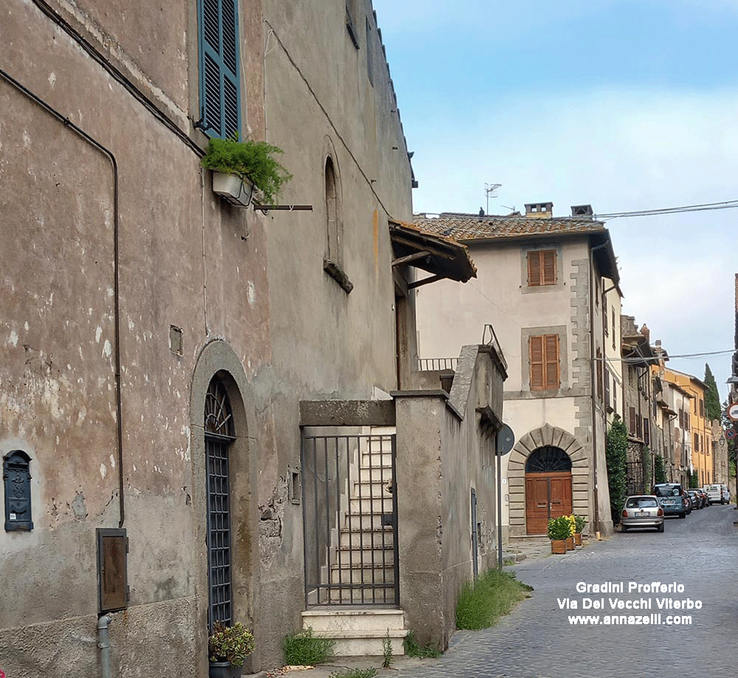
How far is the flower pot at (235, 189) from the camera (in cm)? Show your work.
Edge pixels: (212, 189), (253, 189)
Physical size ≈ 32.5 cm
Size in pixels = 253 - 212 = 41 px
Focal length ≈ 1130 px
Depth = focal length · physical size / size in pixels = 1130 · 32.5 / 41 = 895.7 cm
